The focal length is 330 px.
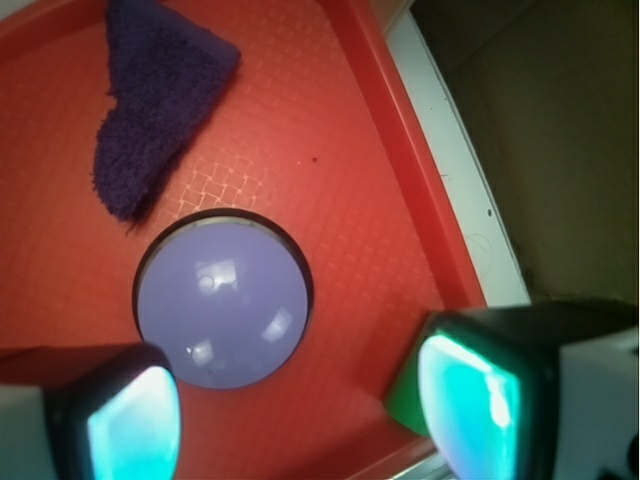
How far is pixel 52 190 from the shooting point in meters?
0.16

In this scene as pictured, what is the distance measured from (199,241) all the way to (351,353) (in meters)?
0.10

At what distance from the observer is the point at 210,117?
170 millimetres

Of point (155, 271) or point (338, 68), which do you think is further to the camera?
point (338, 68)

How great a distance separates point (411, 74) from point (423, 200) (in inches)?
3.21

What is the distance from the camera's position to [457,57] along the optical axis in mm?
194

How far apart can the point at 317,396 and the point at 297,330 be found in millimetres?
55

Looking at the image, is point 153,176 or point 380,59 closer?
point 153,176

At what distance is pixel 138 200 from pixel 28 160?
0.07 m

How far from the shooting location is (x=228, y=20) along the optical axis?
0.568 ft

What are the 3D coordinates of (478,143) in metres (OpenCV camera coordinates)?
(0.109, -0.063, 0.201)

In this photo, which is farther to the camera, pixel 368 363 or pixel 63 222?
pixel 368 363

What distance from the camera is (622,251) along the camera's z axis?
0.513ft

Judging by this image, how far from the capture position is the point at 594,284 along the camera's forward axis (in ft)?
0.58

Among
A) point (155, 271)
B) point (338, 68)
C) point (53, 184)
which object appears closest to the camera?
point (155, 271)

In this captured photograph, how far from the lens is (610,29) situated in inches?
4.82

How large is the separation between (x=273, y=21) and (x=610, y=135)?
182 mm

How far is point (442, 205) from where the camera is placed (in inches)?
6.96

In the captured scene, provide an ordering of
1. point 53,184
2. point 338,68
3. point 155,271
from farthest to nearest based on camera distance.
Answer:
point 338,68, point 53,184, point 155,271

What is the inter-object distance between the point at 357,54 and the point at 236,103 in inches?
2.87

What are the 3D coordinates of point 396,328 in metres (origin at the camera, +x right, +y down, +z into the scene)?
(0.052, 0.047, 0.186)

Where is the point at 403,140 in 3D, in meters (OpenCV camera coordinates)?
(0.054, -0.056, 0.177)

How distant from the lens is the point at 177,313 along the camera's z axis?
0.13 meters
